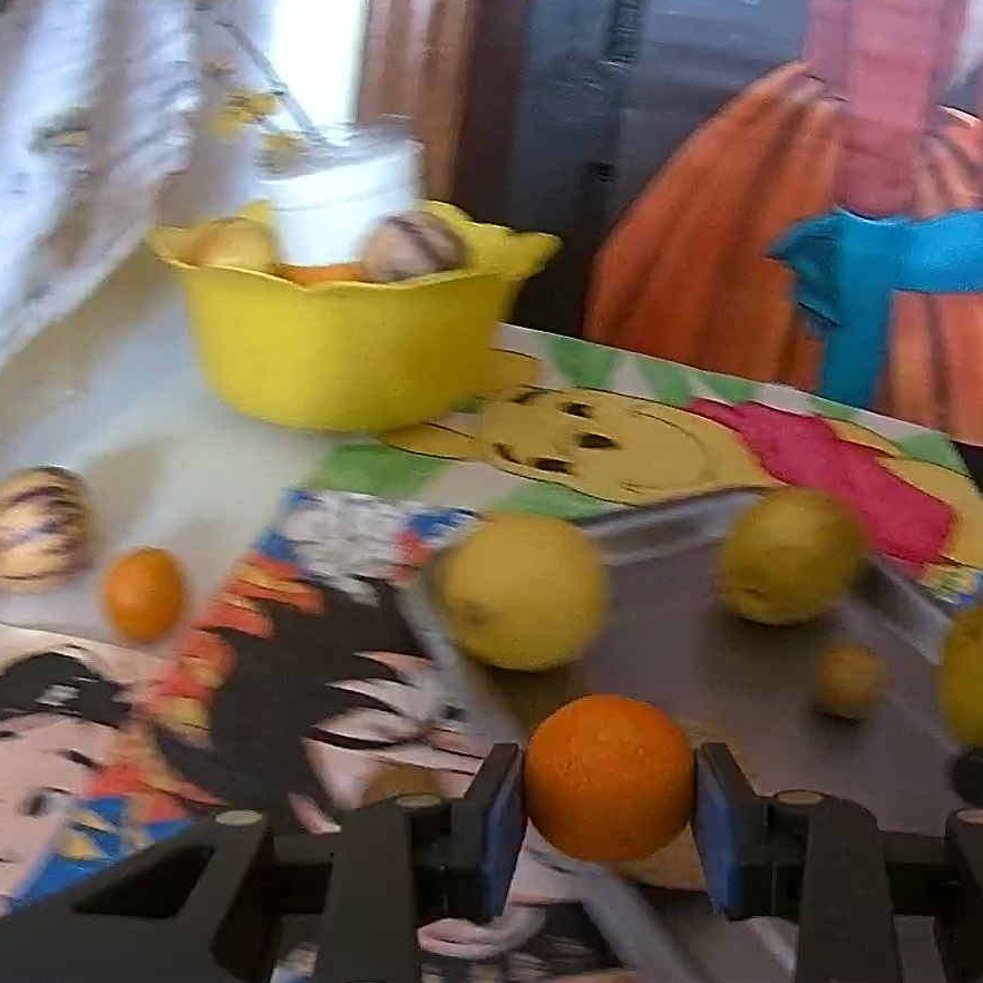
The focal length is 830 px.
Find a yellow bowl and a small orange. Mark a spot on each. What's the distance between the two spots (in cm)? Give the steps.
Yellow bowl: pixel (343, 352), depth ≈ 36.6 cm
Small orange: pixel (610, 765), depth ≈ 13.9 cm
Offset in the image plane ≈ 18.3 cm
Depth offset = 36.6 − 13.9 = 22.7 cm
Total distance = √(offset in the image plane² + depth offset²) = √(18.3² + 22.7²) = 29.2 cm
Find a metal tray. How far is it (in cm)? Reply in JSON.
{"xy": [733, 679], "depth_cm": 30.0}
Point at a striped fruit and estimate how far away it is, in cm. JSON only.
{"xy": [33, 523], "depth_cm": 24.9}
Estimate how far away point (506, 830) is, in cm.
12.0
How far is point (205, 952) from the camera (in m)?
0.06
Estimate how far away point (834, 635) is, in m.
0.33
